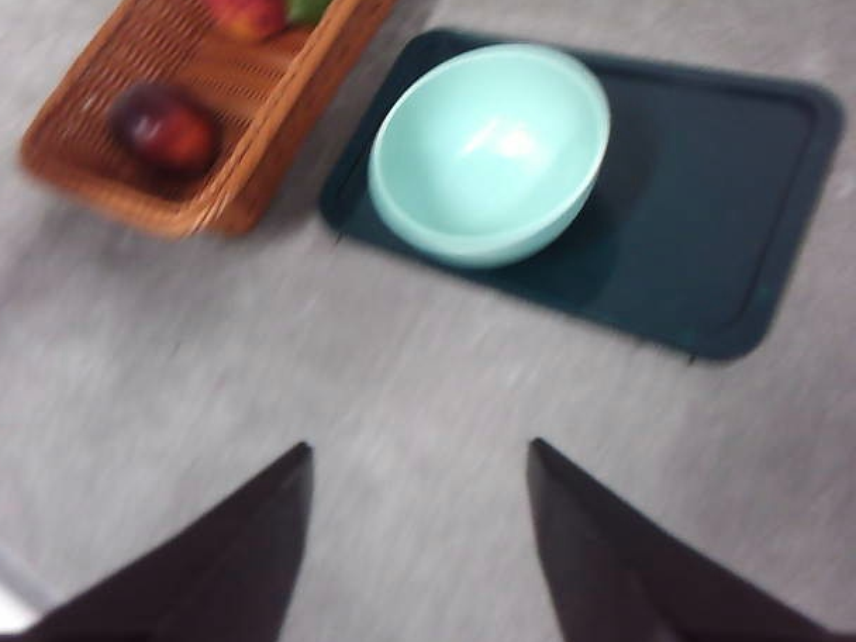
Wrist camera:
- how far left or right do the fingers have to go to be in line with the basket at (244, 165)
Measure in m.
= left 0.100
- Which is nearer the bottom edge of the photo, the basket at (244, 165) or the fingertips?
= the fingertips
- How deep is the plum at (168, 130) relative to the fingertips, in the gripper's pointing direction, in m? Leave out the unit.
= 0.316
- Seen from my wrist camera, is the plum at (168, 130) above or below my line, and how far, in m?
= up 0.032
